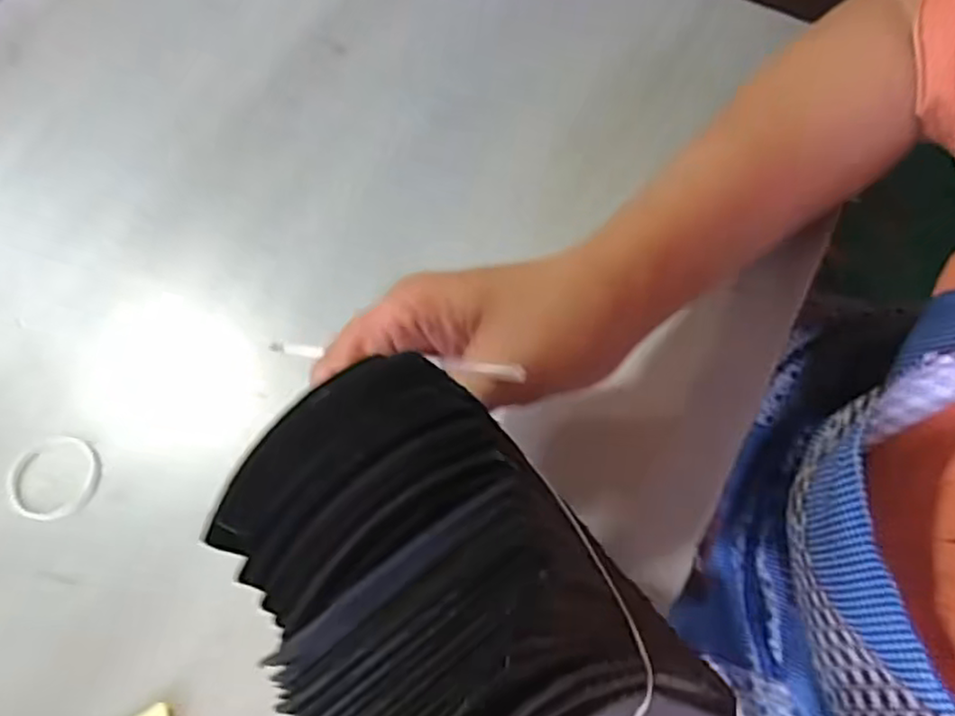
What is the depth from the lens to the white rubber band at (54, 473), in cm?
33.4
